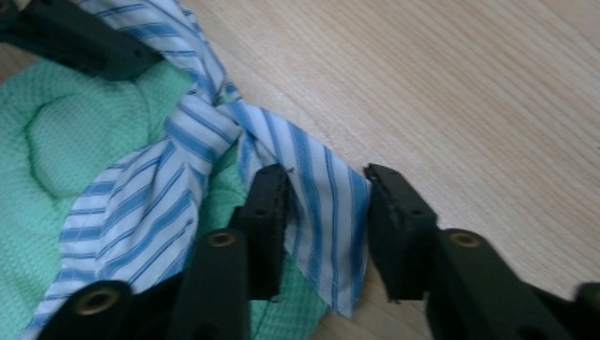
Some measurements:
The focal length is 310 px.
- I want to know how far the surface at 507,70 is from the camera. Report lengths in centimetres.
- ~11.3 cm
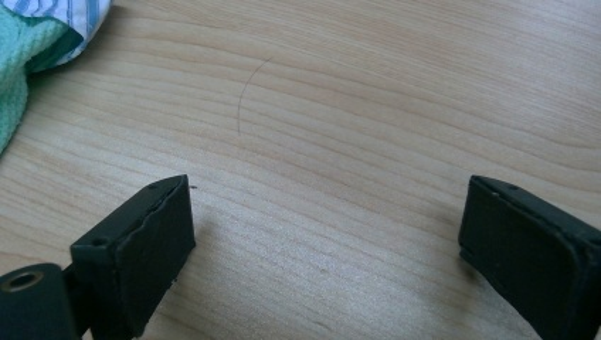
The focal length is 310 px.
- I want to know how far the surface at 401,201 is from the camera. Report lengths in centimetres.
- ~10.4 cm
